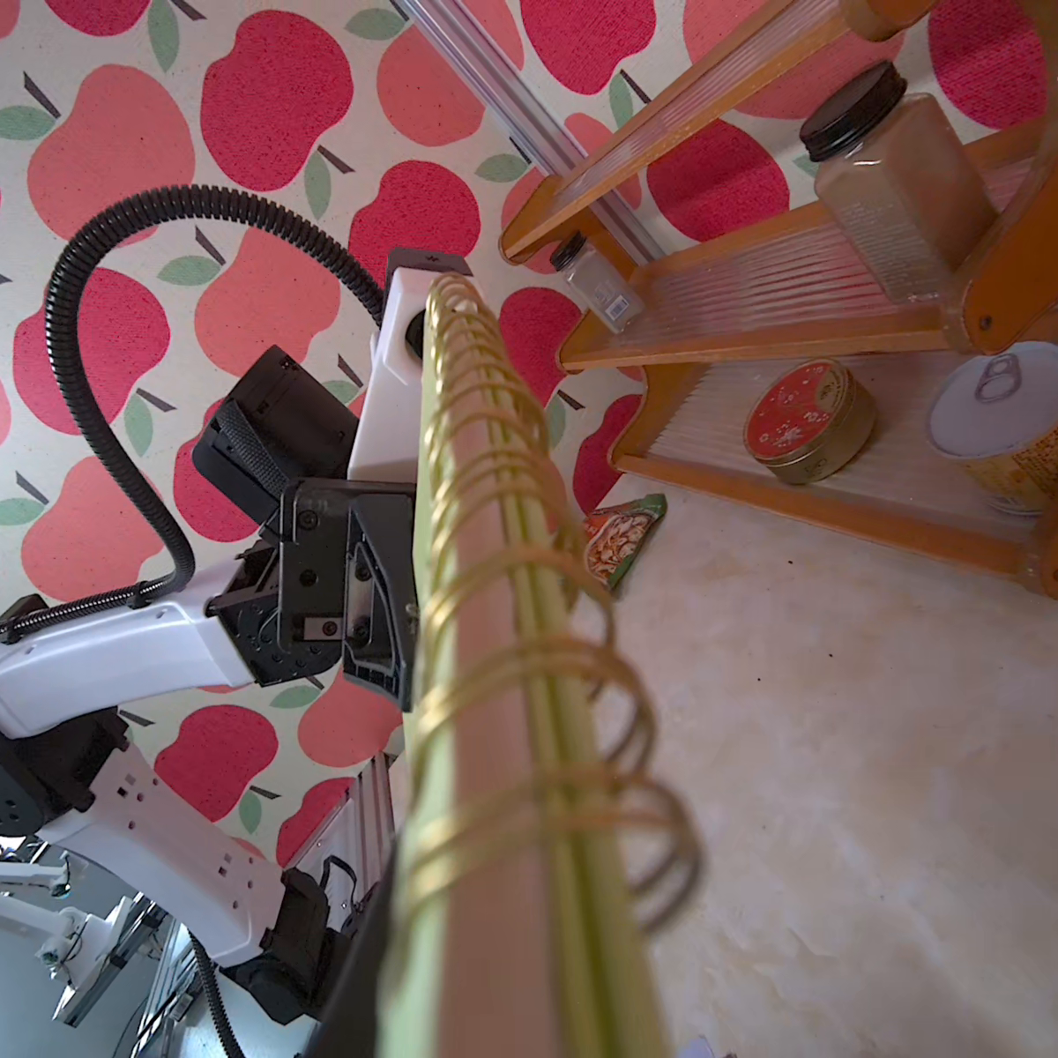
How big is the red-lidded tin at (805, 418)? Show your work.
Actual size ≈ 9.9 cm
Edge pixels: (772, 384), (848, 461)
Apparent size = √((848 - 772)² + (461 - 384)²) = 108 px
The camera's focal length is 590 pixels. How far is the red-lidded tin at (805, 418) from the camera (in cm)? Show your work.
Distance from the camera = focal length × actual size / apparent size = 590 × 9.9 / 108 = 54.1 cm
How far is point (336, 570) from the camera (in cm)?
19.7
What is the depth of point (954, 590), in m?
0.366
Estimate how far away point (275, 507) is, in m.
0.276
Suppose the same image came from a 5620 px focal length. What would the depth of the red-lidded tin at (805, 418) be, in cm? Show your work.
Distance from the camera = focal length × actual size / apparent size = 5620 × 9.9 / 108 = 515.2 cm
